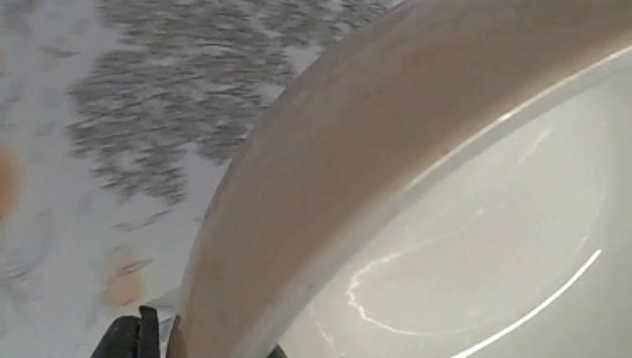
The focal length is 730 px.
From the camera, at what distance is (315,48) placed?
0.847 ft

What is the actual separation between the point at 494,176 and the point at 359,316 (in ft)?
0.112

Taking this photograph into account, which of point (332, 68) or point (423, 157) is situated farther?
point (332, 68)

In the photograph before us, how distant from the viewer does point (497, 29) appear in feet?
0.244

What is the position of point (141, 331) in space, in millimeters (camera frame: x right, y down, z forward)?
(-20, 18, 84)

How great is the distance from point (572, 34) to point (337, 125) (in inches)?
0.94

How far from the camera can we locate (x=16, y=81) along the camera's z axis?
26.2cm

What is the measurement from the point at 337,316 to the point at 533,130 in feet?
0.153

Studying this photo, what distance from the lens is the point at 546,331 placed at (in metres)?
0.140

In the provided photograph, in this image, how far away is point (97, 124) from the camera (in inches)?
10.28

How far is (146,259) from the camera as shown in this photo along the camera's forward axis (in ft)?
0.854

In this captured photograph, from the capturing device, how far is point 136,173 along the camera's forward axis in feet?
0.854

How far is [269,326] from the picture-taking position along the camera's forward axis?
0.068 metres

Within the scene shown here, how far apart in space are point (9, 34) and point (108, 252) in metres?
0.092

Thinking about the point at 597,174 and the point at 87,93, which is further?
the point at 87,93

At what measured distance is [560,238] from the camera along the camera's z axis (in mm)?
137

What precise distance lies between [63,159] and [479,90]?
0.730ft

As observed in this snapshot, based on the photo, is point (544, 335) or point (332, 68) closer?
point (332, 68)

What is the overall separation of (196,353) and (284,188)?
0.019 metres

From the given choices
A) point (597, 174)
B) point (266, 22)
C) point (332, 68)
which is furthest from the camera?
point (266, 22)

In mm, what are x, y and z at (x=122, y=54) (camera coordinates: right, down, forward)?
(-71, -45, 260)

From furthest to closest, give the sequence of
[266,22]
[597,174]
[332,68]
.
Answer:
[266,22] → [597,174] → [332,68]

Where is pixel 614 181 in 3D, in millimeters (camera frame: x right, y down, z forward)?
(48, 0, 133)
